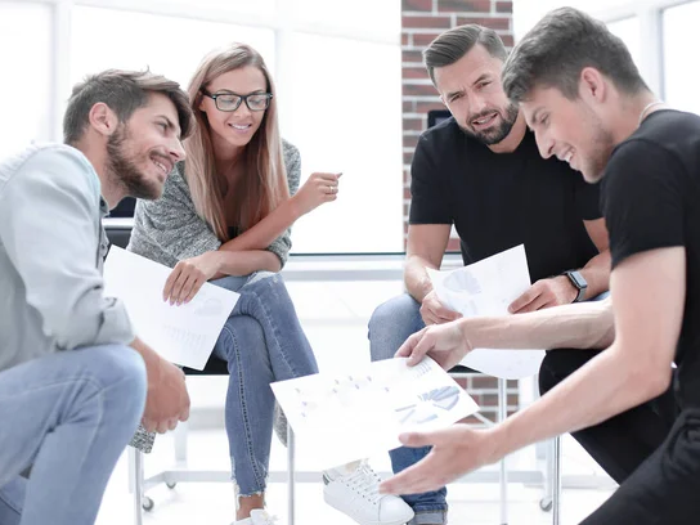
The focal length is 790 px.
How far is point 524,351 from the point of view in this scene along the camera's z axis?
1833 mm

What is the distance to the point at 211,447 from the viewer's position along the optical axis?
10.2 feet

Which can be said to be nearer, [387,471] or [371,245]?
[387,471]

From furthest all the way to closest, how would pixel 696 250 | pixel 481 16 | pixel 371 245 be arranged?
pixel 371 245 → pixel 481 16 → pixel 696 250

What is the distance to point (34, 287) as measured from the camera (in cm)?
110

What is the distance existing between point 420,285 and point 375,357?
0.21 meters

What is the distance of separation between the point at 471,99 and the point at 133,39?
2.23 meters

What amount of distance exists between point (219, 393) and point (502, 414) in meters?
1.73

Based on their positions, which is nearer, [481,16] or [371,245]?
[481,16]

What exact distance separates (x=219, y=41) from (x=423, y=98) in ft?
3.96

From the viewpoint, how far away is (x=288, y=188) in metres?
2.14

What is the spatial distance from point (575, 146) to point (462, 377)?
6.45 feet

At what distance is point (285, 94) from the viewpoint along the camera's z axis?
147 inches

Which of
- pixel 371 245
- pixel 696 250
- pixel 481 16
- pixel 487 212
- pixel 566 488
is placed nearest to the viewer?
pixel 696 250

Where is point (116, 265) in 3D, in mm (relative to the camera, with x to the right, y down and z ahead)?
(-524, 7, 1769)

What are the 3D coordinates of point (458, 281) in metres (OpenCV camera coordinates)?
(0.24, 0.04, 1.71)

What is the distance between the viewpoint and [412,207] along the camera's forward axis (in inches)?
83.9

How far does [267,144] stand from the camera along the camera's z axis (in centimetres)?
211

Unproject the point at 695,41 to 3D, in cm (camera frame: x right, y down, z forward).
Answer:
(137, -88, 312)

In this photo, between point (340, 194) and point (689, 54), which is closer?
point (689, 54)

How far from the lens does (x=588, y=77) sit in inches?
41.8

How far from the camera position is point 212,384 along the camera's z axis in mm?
3573

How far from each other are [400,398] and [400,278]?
116cm
